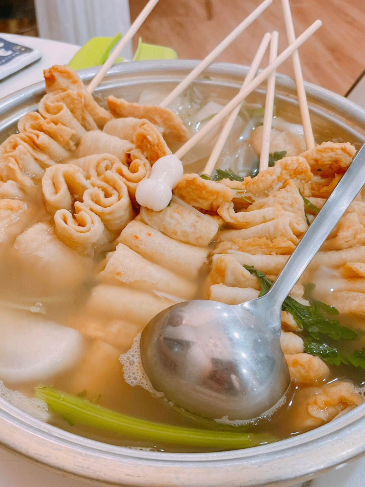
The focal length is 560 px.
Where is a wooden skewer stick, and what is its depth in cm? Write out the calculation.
Pixel: (247, 90)
Edge pixels: (176, 156), (320, 21)
Apparent span = √((320 - 176)² + (156 - 21)²) = 197 px
Physical span ≈ 14.0 cm
Distance = focal length · physical span / apparent span = 560 · 14.0 / 197 = 39.8 cm
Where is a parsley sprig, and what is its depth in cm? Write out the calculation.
Pixel: (307, 314)
Edge pixels: (243, 265), (355, 339)
Apparent span = √((355 - 243)² + (339 - 265)²) = 134 px
Physical span ≈ 7.5 cm
Distance = focal length · physical span / apparent span = 560 · 7.5 / 134 = 31.3 cm
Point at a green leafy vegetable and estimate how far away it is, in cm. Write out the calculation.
Pixel: (144, 426)
Edge pixels: (35, 395), (275, 440)
Apparent span = √((275 - 35)² + (440 - 395)²) = 244 px
Physical span ≈ 12.2 cm
Distance = focal length · physical span / apparent span = 560 · 12.2 / 244 = 28.0 cm
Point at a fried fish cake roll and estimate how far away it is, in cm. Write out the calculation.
Pixel: (164, 249)
Edge pixels: (122, 230), (203, 266)
Apparent span = √((203 - 122)² + (266 - 230)²) = 89 px
Physical span ≈ 5.4 cm
Distance = focal length · physical span / apparent span = 560 · 5.4 / 89 = 34.0 cm
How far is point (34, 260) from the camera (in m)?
0.339
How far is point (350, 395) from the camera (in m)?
0.285
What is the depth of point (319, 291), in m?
0.328
